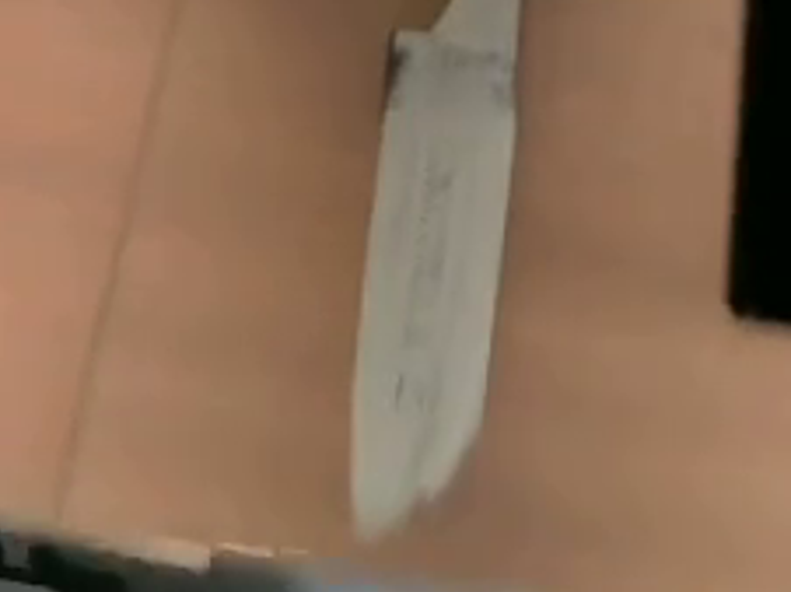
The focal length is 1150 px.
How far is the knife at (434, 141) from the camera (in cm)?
39.8
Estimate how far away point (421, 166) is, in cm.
38.7
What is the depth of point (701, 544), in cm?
35.0
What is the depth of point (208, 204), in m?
0.398
